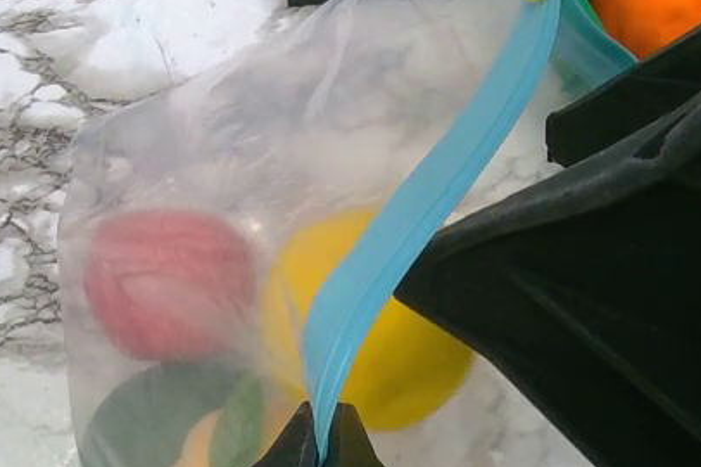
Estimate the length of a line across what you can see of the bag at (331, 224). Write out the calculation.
Physical span ≈ 26.2 cm
Opposite edges: (242, 54), (457, 465)
Apparent span = √((457 - 242)² + (465 - 54)²) = 464 px
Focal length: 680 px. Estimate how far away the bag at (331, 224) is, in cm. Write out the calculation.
Distance = focal length × physical span / apparent span = 680 × 26.2 / 464 = 38.4 cm
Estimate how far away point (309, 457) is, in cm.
10.8
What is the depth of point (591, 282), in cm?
10.9
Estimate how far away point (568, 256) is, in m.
0.11
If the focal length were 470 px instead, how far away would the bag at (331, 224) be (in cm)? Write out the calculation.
Distance = focal length × physical span / apparent span = 470 × 26.2 / 464 = 26.5 cm
